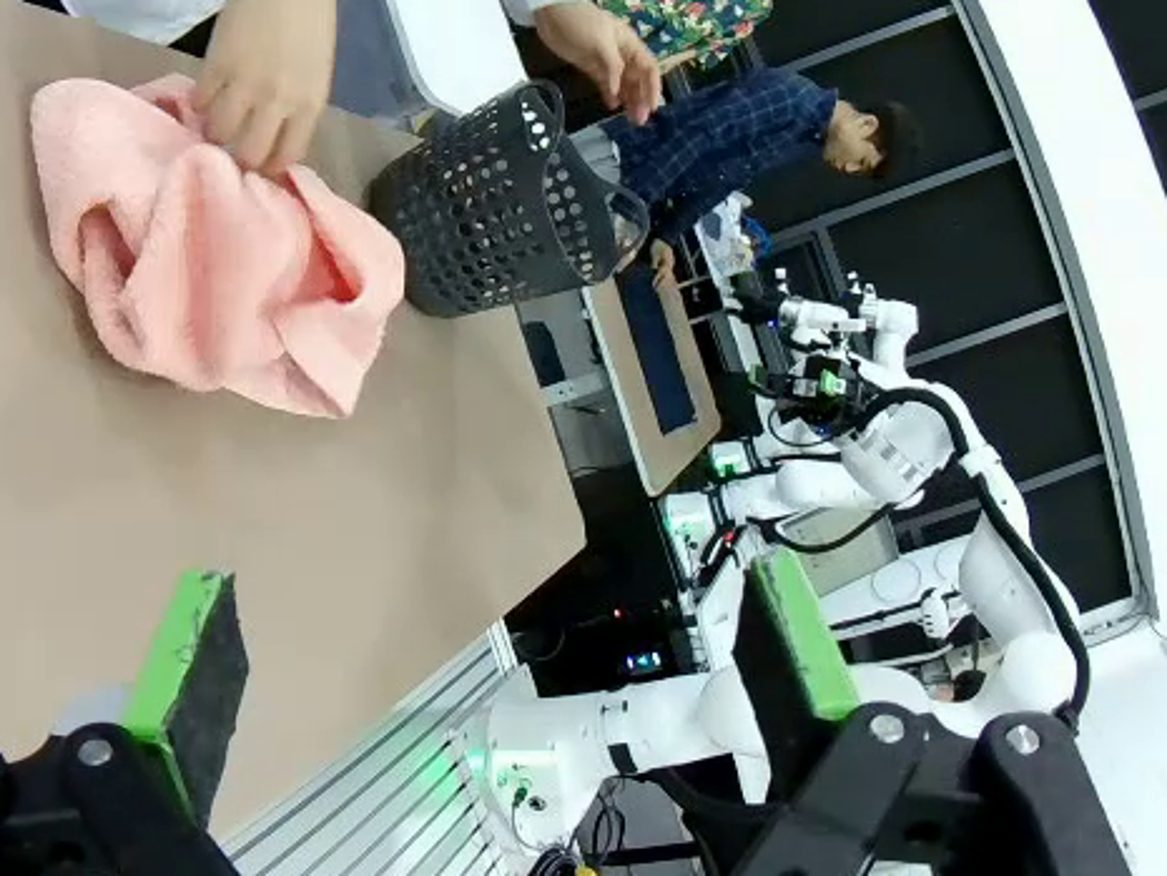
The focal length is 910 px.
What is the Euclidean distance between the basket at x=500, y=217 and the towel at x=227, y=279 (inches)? 15.5 inches
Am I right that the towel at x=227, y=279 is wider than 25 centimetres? No
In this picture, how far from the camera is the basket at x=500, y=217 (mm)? 905 millimetres
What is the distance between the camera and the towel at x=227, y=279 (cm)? 56.4 centimetres
